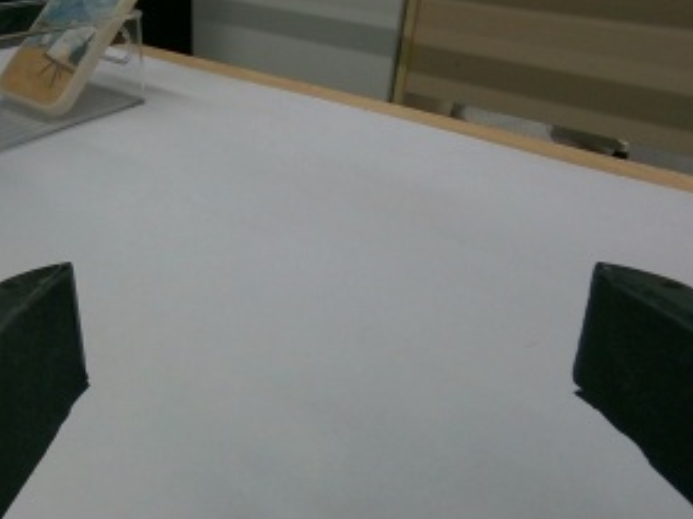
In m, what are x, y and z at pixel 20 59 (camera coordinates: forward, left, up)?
(0.387, 0.257, 0.158)

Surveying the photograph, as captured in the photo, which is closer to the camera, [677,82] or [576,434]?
[576,434]

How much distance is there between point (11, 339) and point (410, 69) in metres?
1.58

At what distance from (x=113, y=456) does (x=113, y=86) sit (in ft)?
1.16

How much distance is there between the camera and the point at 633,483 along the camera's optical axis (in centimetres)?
19.0

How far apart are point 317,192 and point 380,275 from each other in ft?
0.30

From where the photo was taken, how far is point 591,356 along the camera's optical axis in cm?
9.6

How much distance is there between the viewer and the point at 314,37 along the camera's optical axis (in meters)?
1.56

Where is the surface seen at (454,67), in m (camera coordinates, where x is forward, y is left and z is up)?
(1.473, -0.286, 0.520)

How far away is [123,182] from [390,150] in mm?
195

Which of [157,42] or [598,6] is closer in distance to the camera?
[598,6]

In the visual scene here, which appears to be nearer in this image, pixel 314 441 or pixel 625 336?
pixel 625 336

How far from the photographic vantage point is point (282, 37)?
160.7 cm

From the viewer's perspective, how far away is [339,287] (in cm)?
25.9

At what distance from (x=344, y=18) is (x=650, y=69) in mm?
766

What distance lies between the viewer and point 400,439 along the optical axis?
0.626 ft

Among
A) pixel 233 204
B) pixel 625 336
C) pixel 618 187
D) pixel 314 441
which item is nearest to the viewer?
pixel 625 336

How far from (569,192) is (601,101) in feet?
3.78

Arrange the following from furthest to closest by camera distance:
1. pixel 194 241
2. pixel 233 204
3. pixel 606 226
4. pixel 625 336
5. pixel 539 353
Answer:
1. pixel 606 226
2. pixel 233 204
3. pixel 194 241
4. pixel 539 353
5. pixel 625 336

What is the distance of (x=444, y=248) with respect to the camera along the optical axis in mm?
299

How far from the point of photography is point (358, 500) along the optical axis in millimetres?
169

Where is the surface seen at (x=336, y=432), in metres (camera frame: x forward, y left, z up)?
(0.190, 0.004, -0.061)

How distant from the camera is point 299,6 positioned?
153.6 centimetres
